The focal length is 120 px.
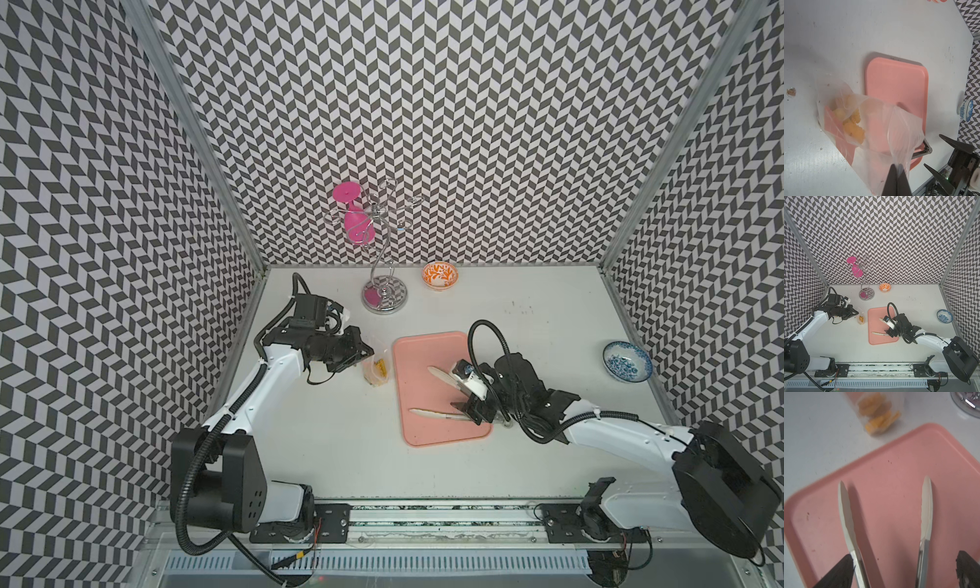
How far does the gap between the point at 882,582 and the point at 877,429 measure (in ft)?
0.747

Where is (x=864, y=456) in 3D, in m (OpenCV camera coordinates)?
(-0.028, -0.054, 0.221)

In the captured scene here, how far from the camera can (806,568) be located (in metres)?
0.160

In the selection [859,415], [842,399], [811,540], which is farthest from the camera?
[842,399]

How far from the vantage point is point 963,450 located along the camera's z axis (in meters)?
0.235

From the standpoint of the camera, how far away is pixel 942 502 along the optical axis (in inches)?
7.74

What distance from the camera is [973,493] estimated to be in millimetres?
206

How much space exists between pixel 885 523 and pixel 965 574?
0.387 ft

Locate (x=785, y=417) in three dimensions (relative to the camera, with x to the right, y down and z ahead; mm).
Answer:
(-187, -133, 265)

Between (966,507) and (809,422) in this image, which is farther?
(809,422)

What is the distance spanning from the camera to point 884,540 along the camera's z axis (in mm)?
171

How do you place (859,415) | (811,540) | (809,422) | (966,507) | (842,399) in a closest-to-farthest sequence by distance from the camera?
(811,540)
(966,507)
(859,415)
(809,422)
(842,399)

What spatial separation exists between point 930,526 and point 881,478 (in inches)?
4.14

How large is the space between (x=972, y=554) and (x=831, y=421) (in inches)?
12.99

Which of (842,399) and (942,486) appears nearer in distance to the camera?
(942,486)

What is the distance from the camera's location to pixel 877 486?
20.6cm

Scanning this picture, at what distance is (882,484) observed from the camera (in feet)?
0.679

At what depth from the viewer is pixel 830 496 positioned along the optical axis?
0.652ft

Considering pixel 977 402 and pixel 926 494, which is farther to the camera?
pixel 977 402

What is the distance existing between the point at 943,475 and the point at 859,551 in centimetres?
18.3

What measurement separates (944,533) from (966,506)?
6.5cm

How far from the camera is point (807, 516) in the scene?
0.186 metres

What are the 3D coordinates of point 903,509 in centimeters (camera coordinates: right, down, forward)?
(3.5, 2.8, 18.9)
